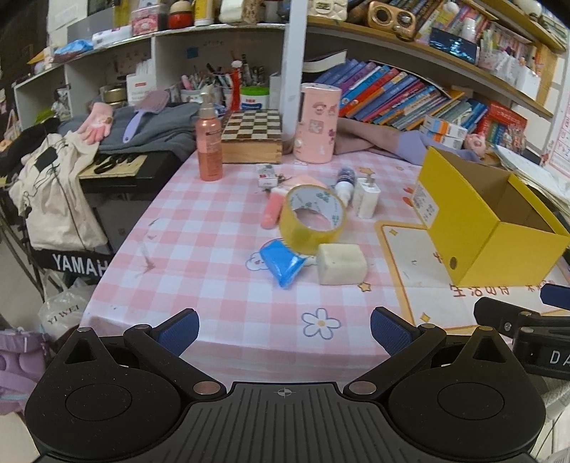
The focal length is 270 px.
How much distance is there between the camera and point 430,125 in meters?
0.648

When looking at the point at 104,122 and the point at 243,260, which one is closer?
the point at 243,260

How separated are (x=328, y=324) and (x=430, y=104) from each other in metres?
0.768

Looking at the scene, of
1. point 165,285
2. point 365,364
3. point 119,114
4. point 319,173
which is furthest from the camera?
point 119,114

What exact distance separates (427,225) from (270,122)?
0.428 metres

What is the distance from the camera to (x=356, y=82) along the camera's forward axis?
2.111 ft

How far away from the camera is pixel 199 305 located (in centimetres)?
26.9

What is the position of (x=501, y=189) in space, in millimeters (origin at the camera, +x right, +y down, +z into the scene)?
(468, -122, 428)

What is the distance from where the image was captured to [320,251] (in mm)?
307

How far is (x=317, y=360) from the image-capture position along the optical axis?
0.246 metres

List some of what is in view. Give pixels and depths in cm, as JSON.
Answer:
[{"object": "white block", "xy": [341, 264], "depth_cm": 29.1}, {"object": "blue packet", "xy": [282, 263], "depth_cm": 29.8}, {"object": "yellow tape roll", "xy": [312, 219], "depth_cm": 39.8}, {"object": "small white bottle", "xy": [345, 183], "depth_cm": 42.5}, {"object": "pink spray bottle", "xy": [209, 142], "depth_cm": 40.8}, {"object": "small box", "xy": [266, 175], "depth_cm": 40.0}]

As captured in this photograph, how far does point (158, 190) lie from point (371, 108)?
0.630 m

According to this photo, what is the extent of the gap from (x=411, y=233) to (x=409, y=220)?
0.118 ft

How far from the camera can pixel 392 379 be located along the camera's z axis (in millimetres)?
62

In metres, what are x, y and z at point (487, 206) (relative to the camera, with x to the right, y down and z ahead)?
(0.251, -0.049, 0.259)

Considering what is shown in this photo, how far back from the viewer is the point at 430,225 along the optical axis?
39.2 cm

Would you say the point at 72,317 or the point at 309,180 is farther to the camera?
the point at 72,317

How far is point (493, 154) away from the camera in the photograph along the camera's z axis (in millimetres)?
618
